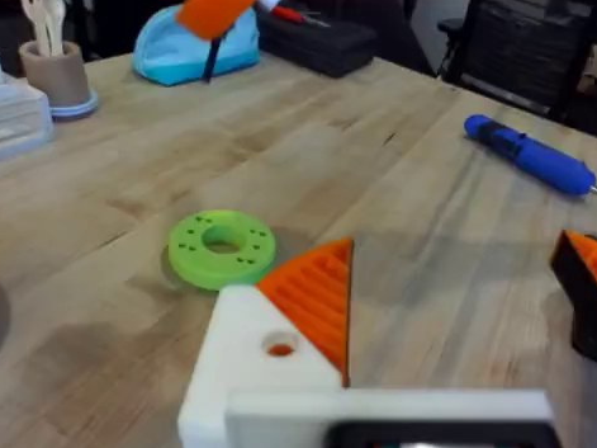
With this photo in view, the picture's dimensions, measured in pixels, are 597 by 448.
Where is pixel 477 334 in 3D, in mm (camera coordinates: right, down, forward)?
(152, 94, 380)

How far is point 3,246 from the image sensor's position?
382mm

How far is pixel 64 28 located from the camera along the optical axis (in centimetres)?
278.0

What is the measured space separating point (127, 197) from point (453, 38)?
1.48 m

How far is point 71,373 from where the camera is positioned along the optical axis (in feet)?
0.99

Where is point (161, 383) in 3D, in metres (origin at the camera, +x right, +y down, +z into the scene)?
(-0.088, 0.103, 0.306)

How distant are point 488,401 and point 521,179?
618 mm

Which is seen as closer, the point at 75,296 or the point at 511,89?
the point at 75,296

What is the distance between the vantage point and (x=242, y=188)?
497 millimetres

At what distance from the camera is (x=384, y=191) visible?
541 millimetres

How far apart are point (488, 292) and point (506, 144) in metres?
0.31

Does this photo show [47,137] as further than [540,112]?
No

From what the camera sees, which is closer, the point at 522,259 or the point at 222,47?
the point at 522,259

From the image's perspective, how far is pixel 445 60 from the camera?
1648mm

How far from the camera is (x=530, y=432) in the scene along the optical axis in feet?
0.25

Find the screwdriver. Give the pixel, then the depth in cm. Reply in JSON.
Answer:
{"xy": [525, 151], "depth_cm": 62.5}

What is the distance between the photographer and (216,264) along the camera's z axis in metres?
0.37

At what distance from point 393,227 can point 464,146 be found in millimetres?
274
